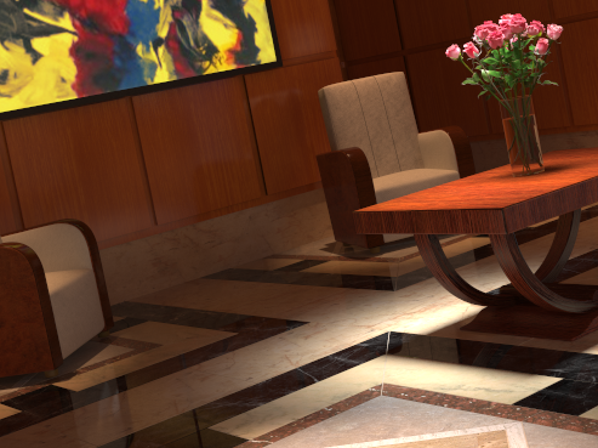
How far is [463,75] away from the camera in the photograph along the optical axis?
879 centimetres

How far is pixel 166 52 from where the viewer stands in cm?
612

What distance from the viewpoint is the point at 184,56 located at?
244 inches

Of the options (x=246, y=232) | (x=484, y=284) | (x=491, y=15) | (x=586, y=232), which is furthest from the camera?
(x=491, y=15)

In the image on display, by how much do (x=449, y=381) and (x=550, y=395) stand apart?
1.28ft

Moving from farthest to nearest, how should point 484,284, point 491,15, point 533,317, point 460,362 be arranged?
point 491,15 > point 484,284 > point 533,317 > point 460,362

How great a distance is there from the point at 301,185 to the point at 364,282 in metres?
1.57

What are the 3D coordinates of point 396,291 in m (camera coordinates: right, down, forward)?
(0.44, 0.31, 4.99)

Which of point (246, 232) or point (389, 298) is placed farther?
point (246, 232)

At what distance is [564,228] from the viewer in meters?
4.38

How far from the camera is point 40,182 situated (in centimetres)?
571

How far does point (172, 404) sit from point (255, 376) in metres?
0.34

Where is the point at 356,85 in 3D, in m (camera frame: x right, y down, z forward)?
(0.34, -0.83, 6.42)

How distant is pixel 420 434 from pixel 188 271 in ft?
11.0

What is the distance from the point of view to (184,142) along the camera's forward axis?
6.26 meters

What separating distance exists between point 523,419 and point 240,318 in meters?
2.17

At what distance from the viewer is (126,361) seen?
464cm

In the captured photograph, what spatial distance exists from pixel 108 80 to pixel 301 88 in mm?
1403

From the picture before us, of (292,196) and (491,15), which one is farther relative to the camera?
(491,15)

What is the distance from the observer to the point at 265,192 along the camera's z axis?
6635 millimetres

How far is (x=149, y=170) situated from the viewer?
20.1 feet

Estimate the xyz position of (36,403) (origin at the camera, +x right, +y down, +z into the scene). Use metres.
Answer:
(-1.03, 0.70, 4.22)

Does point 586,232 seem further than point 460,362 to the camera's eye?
Yes
